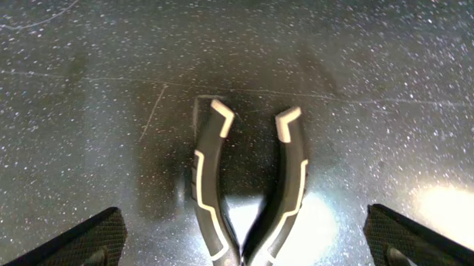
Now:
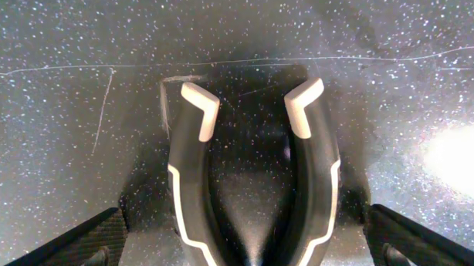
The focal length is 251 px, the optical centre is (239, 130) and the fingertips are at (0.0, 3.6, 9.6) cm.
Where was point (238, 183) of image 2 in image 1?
[238, 172]
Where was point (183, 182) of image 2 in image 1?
[205, 162]
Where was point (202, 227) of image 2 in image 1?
[213, 196]
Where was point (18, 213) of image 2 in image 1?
[76, 177]
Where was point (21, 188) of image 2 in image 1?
[83, 159]
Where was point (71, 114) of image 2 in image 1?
[131, 111]
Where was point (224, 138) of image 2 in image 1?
[232, 139]
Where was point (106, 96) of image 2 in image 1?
[157, 102]
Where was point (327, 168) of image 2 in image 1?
[299, 163]
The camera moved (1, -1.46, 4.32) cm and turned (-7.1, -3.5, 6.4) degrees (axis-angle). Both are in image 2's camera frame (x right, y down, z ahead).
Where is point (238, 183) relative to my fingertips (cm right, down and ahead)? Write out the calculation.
Match in image 1: (238, 172)
Lens distortion: small
Corrected for the turn = (238, 172) rotated by (7.1, 3.5, -6.4) degrees = (256, 140)
Disparity in y = 140 − 183 = -43 px
Pixels from centre = 140 − 130 = 10 px
Depth = (focal length × move down − pixels from centre × move ahead) ÷ disparity = (251 × (-1.46) − 10 × 4.32) ÷ (-43) = (-366.46 − 43.2) ÷ (-43) = -409.66 ÷ (-43) = 9.5 cm
Right of the camera = (x − centre x) × depth ÷ focal length = (238 − 239) × 9.5 ÷ 251 = 0.0 cm
Down from the camera = (y − centre y) × depth ÷ focal length = (183 − 130) × 9.5 ÷ 251 = 2.0 cm
From the fingertips = (right, down, depth) − fingertips = (0.0, 2.0, 9.5) − (0.0, 3.6, 9.6) = (0.0, -1.6, -0.1) cm
Would the fingertips close on that exact spot? maybe
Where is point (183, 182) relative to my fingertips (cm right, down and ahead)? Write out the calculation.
Match in image 1: (205, 162)
Lens distortion: small
Corrected for the turn = (205, 162) rotated by (7.1, 3.5, -6.4) degrees = (223, 133)
Disparity in y = 133 − 182 = -49 px
Pixels from centre = 133 − 130 = 3 px
Depth = (focal length × move down − pixels from centre × move ahead) ÷ disparity = (251 × (-1.46) − 3 × 4.32) ÷ (-49) = (-366.46 − 12.96) ÷ (-49) = -379.42 ÷ (-49) = 7.7 cm
Right of the camera = (x − centre x) × depth ÷ focal length = (183 − 239) × 7.7 ÷ 251 = -1.7 cm
Down from the camera = (y − centre y) × depth ÷ focal length = (182 − 130) × 7.7 ÷ 251 = 1.6 cm
From the fingertips = (right, down, depth) − fingertips = (-1.7, 1.6, 7.7) − (0.0, 3.6, 9.6) = (-1.7, -2.0, -1.9) cm
Would the fingertips close on that exact spot? no
